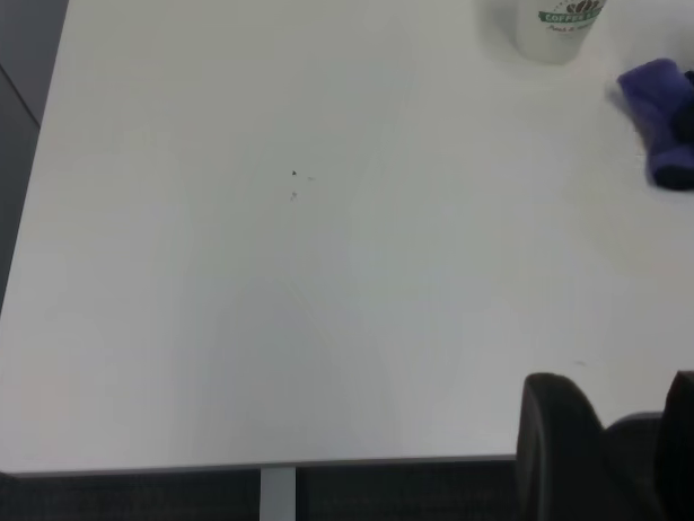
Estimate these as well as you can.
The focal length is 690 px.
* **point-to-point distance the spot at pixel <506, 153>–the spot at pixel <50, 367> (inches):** 15.2
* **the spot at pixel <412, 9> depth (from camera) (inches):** 25.6
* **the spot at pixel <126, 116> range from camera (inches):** 23.6
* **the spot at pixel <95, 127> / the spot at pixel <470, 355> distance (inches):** 14.4
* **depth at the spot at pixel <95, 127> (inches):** 23.4
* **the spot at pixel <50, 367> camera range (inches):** 19.6
